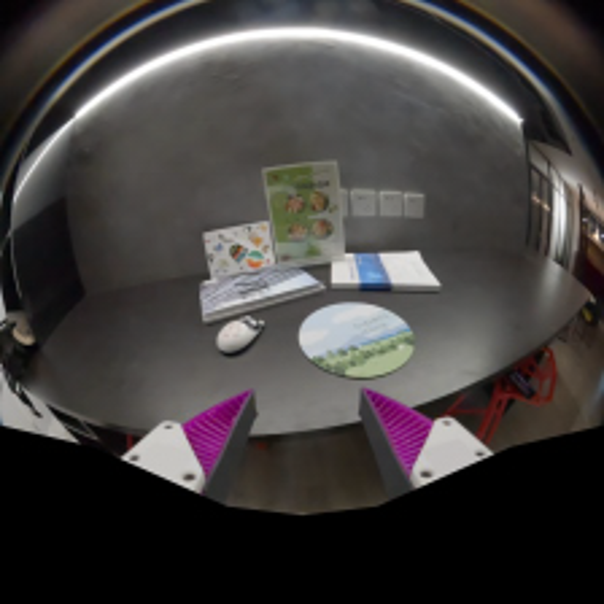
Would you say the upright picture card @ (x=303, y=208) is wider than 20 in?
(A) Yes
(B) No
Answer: B
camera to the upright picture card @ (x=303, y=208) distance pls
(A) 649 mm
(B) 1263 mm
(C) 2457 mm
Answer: A
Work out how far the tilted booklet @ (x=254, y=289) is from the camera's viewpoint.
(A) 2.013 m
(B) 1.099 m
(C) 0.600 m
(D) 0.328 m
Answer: C
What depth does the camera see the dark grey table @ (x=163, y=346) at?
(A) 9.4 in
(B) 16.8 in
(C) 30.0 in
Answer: B
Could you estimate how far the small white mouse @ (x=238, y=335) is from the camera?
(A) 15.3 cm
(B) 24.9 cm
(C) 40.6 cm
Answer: C
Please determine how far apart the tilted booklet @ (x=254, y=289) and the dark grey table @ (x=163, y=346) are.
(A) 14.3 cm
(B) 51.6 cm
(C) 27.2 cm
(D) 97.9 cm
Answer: C
